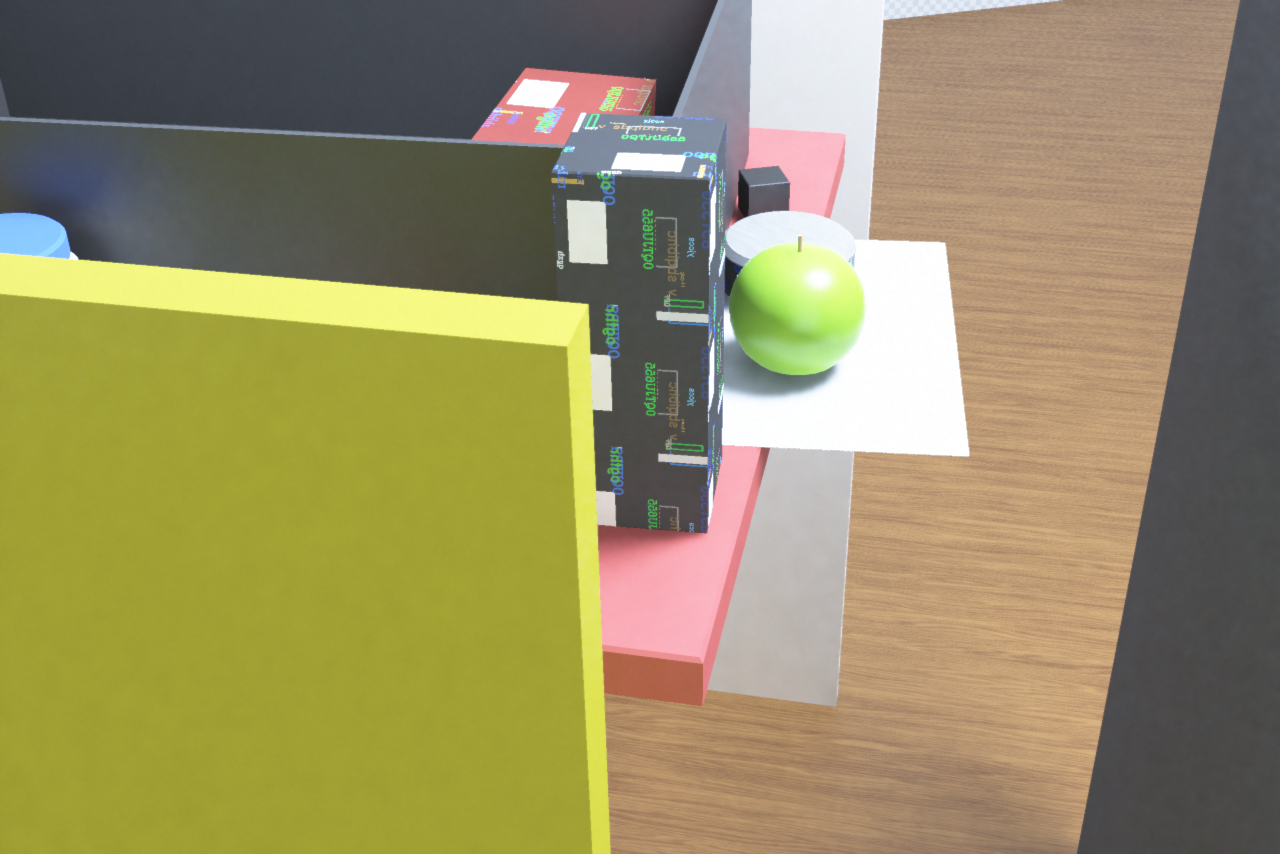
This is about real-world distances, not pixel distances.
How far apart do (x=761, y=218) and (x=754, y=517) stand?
0.694 meters

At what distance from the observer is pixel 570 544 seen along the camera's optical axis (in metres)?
0.385

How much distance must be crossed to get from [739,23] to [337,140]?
0.362 m

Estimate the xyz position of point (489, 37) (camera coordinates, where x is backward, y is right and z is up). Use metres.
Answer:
(-1.164, -0.111, 0.288)

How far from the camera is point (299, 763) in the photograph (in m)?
0.449

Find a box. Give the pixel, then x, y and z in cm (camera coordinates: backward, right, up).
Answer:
(648,307), at (-72.2, 0.4, 5.5)

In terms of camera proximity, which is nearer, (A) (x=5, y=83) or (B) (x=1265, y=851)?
(B) (x=1265, y=851)

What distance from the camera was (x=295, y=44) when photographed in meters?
1.193

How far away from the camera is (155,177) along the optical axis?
32.14 inches

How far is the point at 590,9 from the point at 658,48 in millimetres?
56

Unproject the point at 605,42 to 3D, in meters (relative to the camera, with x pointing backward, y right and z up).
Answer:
(-1.152, -0.025, 0.281)

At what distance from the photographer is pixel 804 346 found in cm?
87.4

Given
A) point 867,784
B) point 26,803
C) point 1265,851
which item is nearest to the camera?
point 26,803

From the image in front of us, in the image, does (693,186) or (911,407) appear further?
(911,407)

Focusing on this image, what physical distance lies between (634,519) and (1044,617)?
123.4 cm

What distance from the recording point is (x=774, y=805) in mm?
1657

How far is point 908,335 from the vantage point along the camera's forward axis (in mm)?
950

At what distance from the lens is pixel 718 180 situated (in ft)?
2.368
